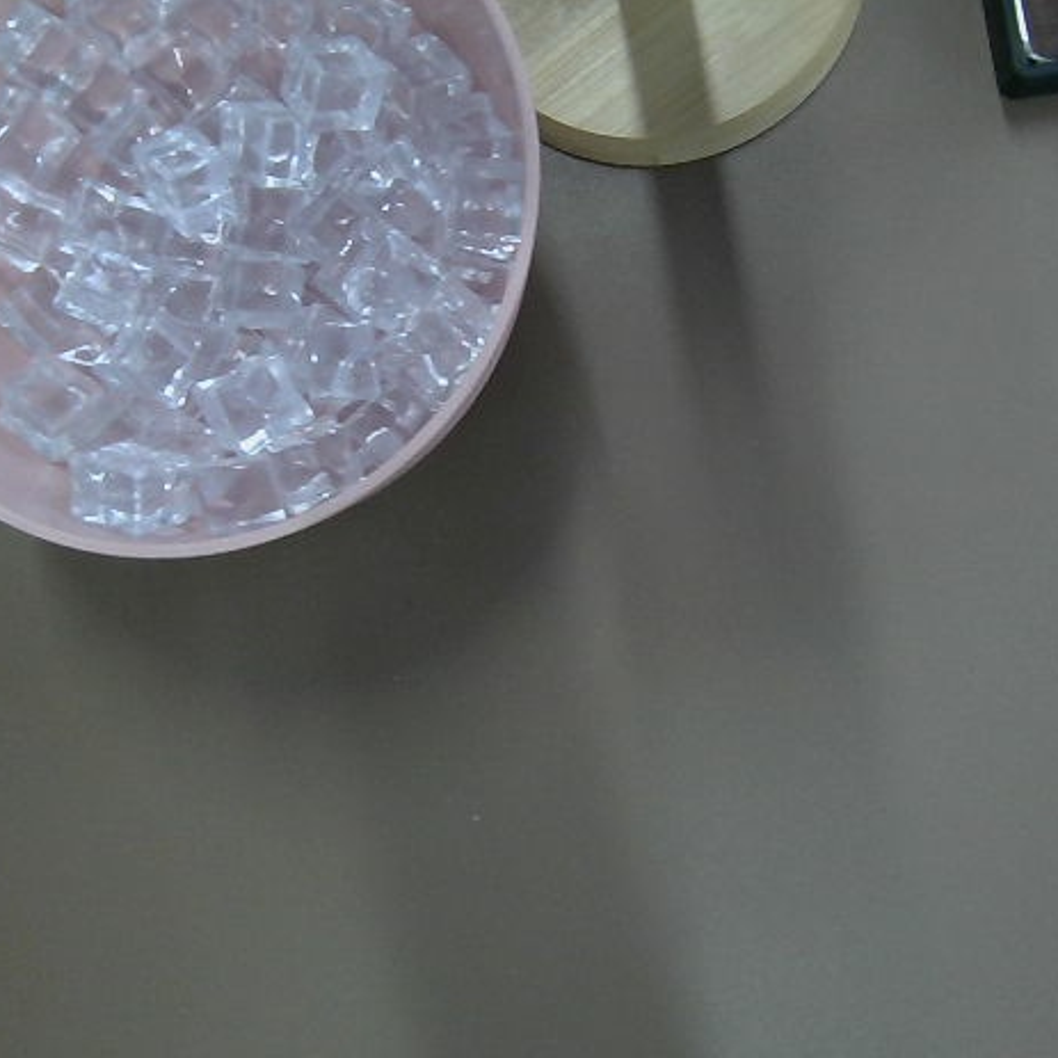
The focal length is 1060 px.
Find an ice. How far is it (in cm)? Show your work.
Position in the image: (129, 487)
Edges: (71, 489), (193, 489)
Size in the image = 193 − 71 = 122 px
Actual size ≈ 3.3 cm
Depth = focal length × actual size ÷ size in the image = 1060 × 3.3 ÷ 122 = 28.7 cm
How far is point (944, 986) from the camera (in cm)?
34.7
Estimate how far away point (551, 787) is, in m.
0.362
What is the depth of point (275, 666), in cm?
37.2
